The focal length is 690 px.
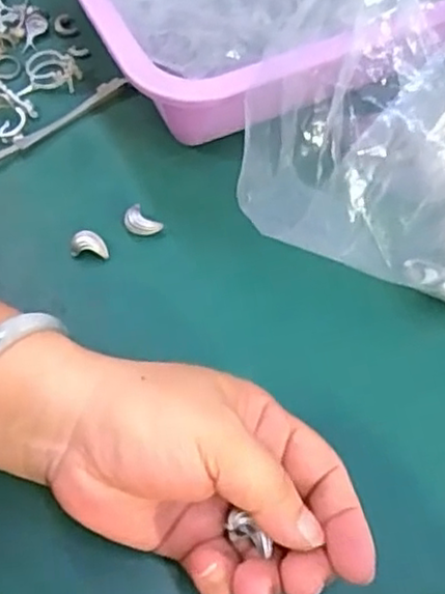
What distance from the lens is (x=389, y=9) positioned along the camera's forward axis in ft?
1.02

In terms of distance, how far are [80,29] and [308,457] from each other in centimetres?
29.6

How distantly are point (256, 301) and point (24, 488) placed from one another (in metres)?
0.14

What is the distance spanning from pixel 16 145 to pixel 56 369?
172mm

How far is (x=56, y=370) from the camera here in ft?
0.84

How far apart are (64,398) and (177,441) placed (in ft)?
0.14

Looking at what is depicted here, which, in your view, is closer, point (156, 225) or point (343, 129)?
point (343, 129)

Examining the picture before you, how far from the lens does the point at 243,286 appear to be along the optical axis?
35.1 centimetres

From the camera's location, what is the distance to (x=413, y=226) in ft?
1.14

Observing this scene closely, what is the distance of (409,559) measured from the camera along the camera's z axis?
1.018 ft

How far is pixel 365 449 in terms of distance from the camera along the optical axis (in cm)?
33.0

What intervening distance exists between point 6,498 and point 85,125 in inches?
8.09

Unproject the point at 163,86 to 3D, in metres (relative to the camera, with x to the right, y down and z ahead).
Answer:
(-0.027, -0.096, 0.303)

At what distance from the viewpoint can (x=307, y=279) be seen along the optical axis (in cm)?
35.4

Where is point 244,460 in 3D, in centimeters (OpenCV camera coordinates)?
(0.6, 5.5, 24.7)

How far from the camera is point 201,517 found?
27.8 centimetres

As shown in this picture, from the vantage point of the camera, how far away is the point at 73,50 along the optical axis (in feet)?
1.34

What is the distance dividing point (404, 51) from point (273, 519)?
21.3cm

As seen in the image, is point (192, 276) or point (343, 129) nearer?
point (343, 129)

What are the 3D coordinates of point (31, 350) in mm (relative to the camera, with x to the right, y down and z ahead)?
(-73, 20, 261)
